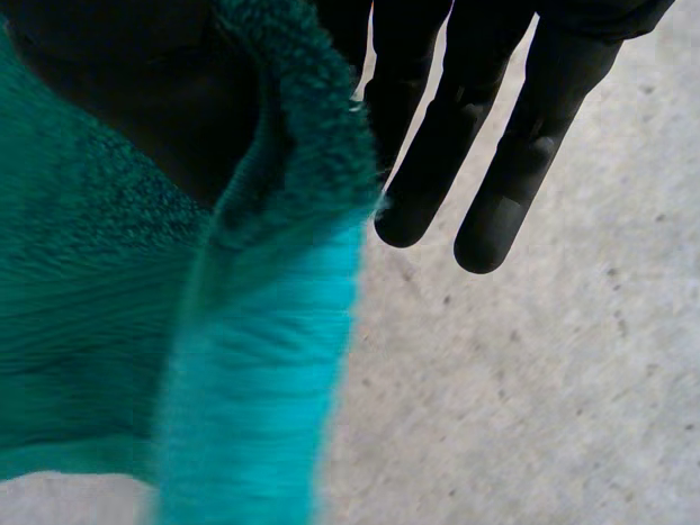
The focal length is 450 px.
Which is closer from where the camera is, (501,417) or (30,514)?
(30,514)

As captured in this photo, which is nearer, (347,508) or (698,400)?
(347,508)

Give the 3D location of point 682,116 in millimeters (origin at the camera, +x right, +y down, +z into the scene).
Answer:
(542, -238, 720)

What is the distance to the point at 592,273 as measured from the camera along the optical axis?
2.129ft

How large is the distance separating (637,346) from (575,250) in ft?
0.551

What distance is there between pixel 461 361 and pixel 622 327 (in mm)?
257

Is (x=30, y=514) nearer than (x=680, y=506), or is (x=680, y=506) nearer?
(x=30, y=514)

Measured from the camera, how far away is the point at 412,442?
567mm

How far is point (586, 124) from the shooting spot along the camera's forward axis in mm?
680

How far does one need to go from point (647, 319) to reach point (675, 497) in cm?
24.8

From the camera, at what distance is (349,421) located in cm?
55.6

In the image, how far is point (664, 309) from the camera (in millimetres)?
665

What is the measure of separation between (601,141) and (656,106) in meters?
0.128

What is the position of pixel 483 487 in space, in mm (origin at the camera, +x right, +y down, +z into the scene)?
(173, 293, 577)

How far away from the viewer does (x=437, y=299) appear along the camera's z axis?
0.598 metres

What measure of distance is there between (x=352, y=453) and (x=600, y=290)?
1.389 ft

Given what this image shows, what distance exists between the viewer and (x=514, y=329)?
61.4cm

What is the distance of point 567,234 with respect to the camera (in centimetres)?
64.9

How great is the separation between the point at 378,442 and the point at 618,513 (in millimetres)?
354

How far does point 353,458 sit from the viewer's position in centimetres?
55.1

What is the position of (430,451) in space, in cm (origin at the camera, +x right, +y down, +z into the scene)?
(10.3, 24.3, 57.0)
